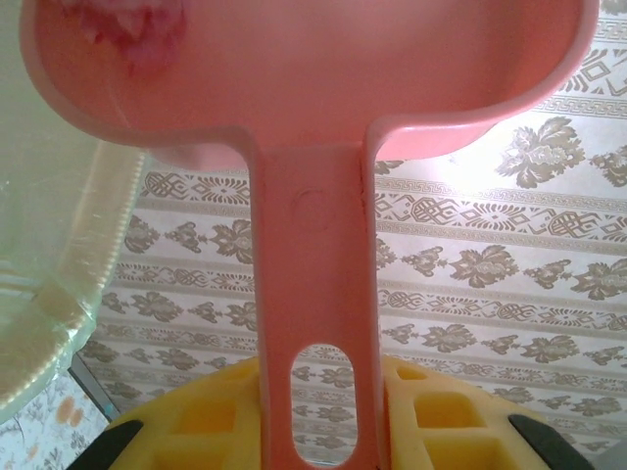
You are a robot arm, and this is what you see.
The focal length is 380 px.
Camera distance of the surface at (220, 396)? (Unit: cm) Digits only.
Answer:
7
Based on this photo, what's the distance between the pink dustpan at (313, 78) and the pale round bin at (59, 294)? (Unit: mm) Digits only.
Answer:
124
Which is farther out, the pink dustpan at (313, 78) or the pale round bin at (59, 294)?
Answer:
pale round bin
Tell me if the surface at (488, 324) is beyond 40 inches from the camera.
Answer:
nope
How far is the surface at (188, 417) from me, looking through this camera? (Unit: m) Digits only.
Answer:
0.07
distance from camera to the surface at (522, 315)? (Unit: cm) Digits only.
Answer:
47
